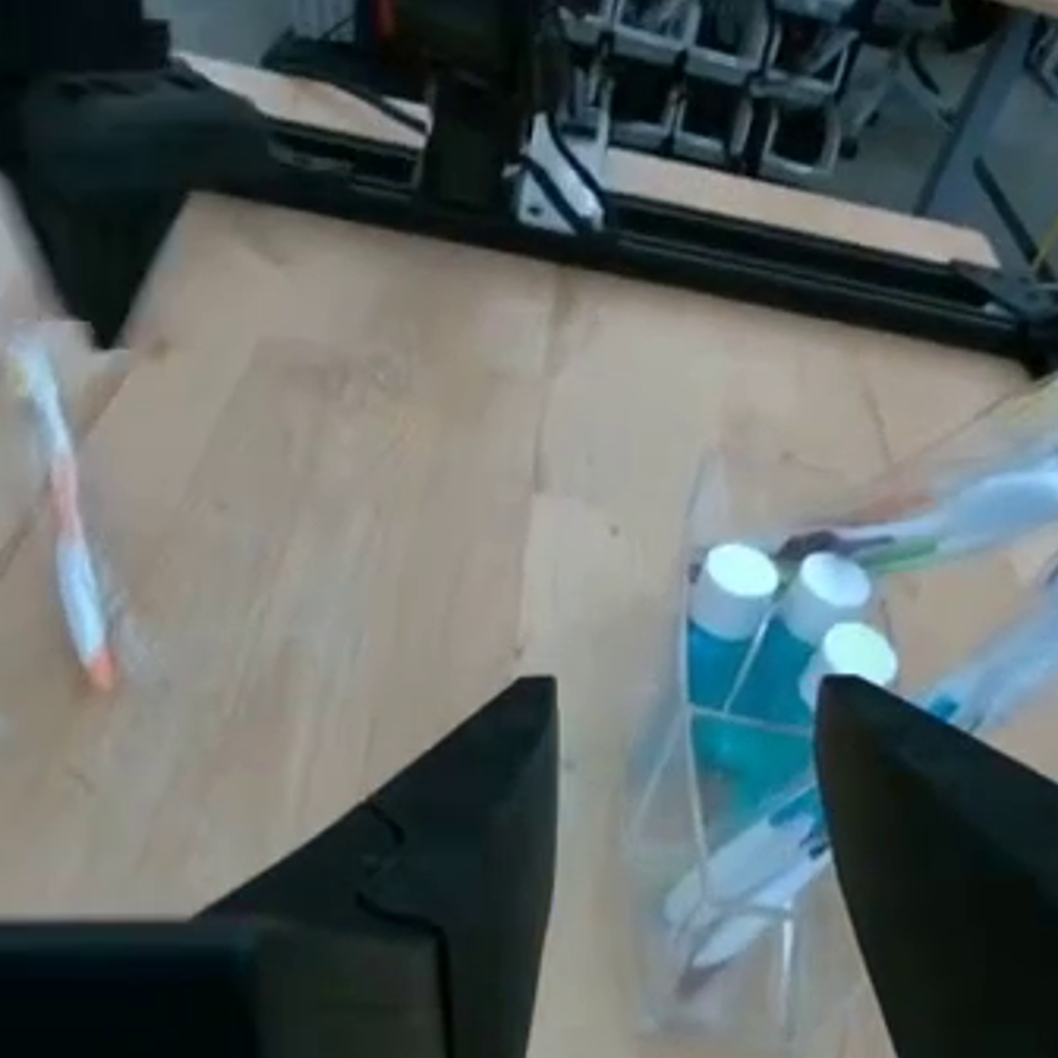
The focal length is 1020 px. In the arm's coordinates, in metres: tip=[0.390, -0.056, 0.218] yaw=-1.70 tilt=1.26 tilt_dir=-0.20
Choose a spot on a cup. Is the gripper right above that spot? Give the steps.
Cup: at (785, 769)
Where the gripper would land: below the image
Offset right in the image ≈ 0.075 m
Offset up in the image ≈ 0.111 m
Image right, in the arm's axes = (cos(yaw), sin(yaw)) = (cos(-1.70), sin(-1.70)) = (-0.129, -0.992)
Image up, in the arm's axes = (-sin(yaw), cos(yaw)) = (0.992, -0.129)
Move = offset right × image right + offset up × image up = 0.075 × (-0.129, -0.992) + 0.111 × (0.992, -0.129) = (0.100, -0.089) m
Goal = tip + move = (0.390, -0.056) + (0.100, -0.089) = (0.490, -0.145) m
Length of the move = √(0.100² + (-0.089)²) = 0.134 m
Lined up (within 0.02 m)? 0.134 ≥ 0.02, so no
